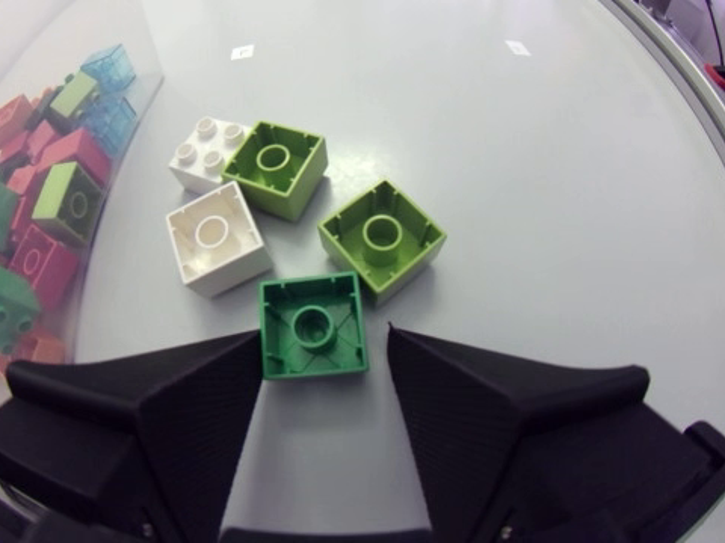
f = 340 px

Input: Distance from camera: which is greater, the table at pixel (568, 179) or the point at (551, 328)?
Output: The table at pixel (568, 179)
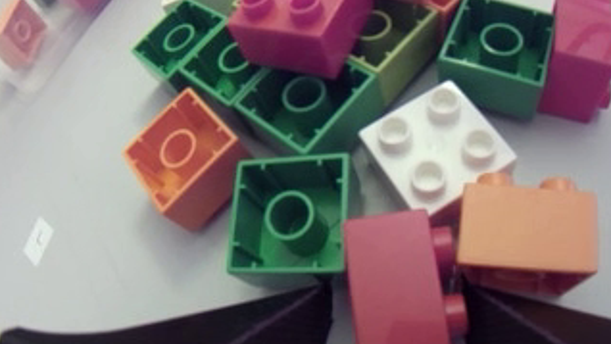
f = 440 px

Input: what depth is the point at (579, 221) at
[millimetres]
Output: Approximately 80mm
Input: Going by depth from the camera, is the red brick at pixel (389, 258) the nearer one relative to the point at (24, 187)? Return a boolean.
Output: True
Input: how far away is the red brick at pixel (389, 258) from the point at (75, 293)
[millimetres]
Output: Approximately 125mm
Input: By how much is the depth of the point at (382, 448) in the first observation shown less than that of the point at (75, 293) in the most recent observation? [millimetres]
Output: 39mm
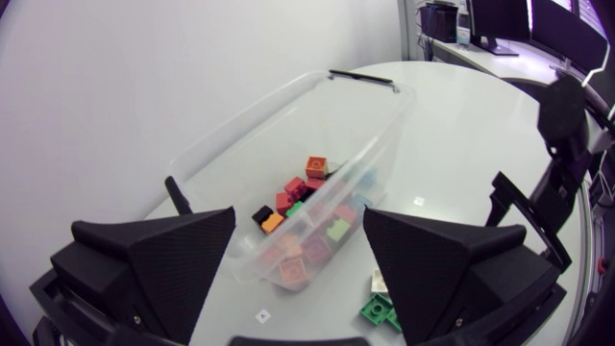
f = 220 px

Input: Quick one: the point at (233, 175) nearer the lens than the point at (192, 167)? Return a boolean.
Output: False
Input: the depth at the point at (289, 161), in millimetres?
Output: Approximately 361mm
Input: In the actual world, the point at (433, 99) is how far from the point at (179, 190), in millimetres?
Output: Approximately 634mm
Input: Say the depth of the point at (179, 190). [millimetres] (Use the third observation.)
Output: Approximately 186mm
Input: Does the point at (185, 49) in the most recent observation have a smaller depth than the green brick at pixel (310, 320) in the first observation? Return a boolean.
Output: False
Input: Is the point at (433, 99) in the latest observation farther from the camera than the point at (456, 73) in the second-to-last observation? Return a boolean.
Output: True
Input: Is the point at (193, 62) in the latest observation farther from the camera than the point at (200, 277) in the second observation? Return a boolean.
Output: True
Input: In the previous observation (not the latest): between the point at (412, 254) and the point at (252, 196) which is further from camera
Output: The point at (252, 196)
